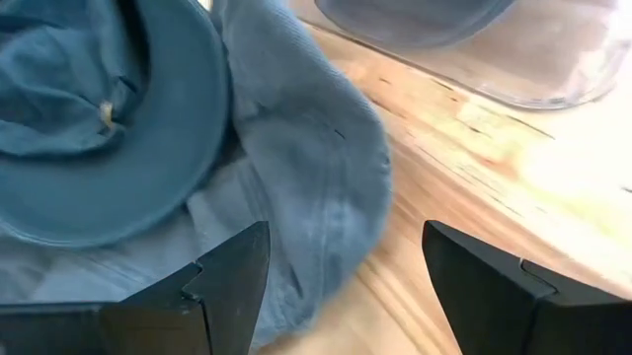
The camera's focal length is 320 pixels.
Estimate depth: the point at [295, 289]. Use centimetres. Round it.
14 cm

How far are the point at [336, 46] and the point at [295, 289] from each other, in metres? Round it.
0.15 m

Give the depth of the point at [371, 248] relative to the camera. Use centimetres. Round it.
13 cm

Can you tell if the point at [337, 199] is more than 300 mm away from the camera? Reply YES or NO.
NO

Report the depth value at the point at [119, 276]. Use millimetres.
176 mm

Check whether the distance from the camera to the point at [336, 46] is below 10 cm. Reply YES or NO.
NO

